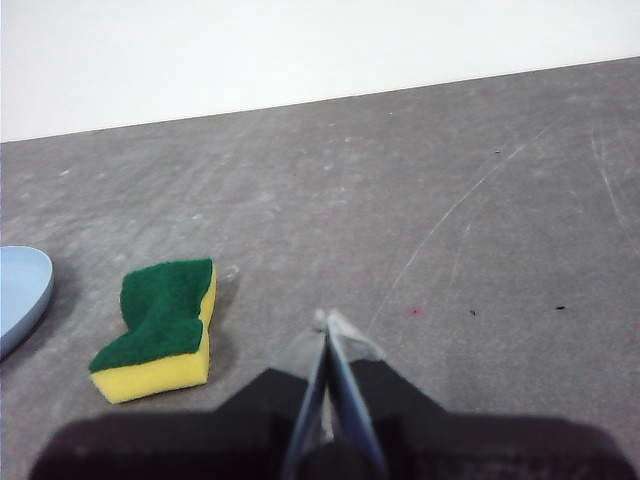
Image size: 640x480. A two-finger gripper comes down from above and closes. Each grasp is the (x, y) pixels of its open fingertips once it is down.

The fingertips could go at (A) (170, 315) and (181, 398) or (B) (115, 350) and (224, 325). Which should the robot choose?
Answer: B

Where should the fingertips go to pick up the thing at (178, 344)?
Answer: [[109, 335], [231, 311]]

